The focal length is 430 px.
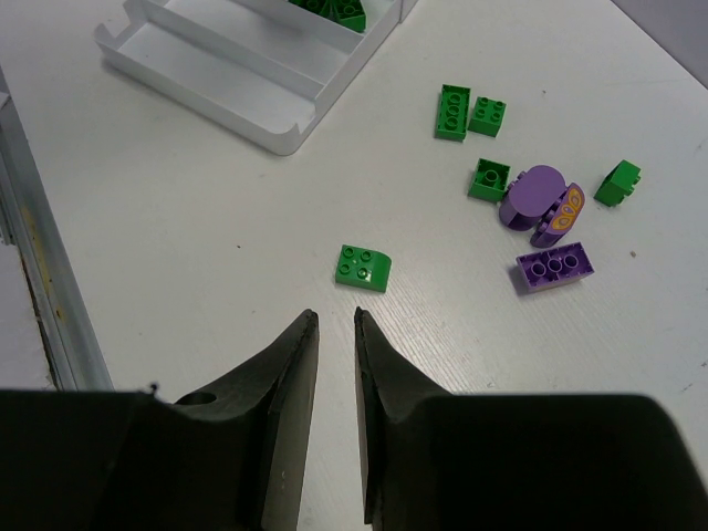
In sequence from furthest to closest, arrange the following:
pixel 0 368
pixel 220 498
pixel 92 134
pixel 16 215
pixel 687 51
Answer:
pixel 687 51
pixel 92 134
pixel 16 215
pixel 0 368
pixel 220 498

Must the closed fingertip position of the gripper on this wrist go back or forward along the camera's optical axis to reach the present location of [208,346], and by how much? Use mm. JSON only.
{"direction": "forward", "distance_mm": 235}

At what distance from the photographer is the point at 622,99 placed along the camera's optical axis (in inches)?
19.15

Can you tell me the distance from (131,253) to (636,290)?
484mm

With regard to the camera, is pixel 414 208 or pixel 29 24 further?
pixel 29 24

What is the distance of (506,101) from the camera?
19.07 inches

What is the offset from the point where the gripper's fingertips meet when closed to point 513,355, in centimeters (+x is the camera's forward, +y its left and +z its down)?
(23.4, -14.8, 5.8)

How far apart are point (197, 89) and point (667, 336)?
1.778 feet

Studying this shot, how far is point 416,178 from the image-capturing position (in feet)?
1.467

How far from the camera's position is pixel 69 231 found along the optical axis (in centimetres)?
42.3

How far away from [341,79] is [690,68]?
40.9 cm

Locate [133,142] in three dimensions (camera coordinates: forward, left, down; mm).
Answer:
(462, 238, -140)

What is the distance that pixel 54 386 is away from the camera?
1.194 feet

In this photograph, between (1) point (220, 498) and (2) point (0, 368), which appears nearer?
(1) point (220, 498)

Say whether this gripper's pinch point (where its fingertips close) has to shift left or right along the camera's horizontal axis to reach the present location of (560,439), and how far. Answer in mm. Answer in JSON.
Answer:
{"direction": "right", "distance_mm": 22}

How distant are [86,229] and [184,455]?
0.460m

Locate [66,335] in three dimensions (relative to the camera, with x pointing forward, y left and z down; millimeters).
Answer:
(388, 260, 58)

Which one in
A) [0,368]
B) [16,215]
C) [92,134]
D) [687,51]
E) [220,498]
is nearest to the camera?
[220,498]

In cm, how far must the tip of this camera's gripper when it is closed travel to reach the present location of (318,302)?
25.2

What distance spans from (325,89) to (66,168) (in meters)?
0.284

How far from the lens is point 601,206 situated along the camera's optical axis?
437 millimetres

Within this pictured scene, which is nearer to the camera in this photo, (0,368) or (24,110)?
(0,368)

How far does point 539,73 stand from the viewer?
0.499 metres

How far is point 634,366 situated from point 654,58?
37.7cm

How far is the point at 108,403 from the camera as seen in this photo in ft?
0.111

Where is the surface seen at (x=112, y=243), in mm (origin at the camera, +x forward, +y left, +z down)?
(419, 236, -27)

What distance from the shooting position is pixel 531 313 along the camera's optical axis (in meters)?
0.397
